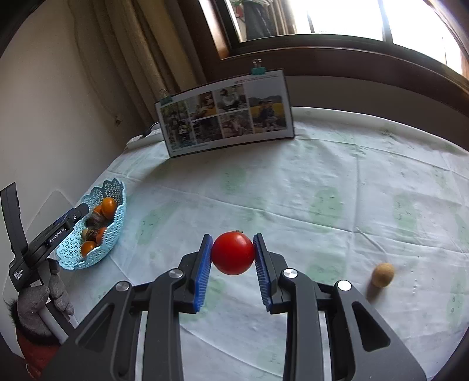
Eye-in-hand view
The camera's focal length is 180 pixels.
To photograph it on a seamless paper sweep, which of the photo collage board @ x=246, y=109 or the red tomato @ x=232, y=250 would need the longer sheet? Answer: The photo collage board
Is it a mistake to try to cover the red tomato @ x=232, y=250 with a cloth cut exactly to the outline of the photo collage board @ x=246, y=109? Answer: No
